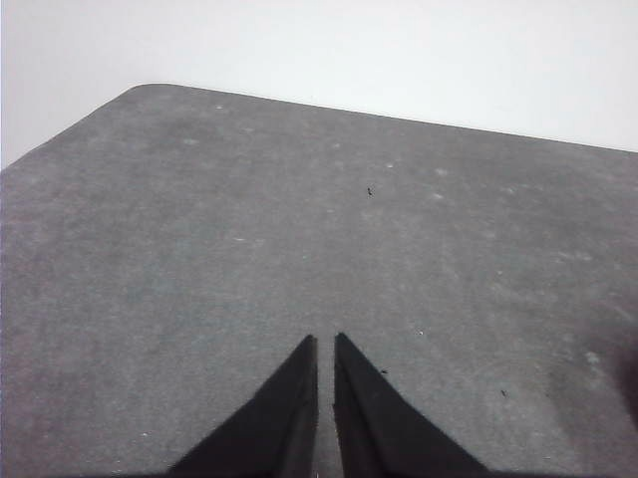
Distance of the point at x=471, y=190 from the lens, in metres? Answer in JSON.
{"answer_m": 0.518}
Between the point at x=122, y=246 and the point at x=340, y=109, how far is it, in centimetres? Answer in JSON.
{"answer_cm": 45.5}
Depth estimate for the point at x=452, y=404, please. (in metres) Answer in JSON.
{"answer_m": 0.260}
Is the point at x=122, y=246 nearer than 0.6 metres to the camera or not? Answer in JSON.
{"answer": true}
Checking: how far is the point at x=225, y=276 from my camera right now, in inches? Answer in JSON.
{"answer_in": 13.1}
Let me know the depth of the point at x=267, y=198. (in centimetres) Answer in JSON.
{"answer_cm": 43.9}
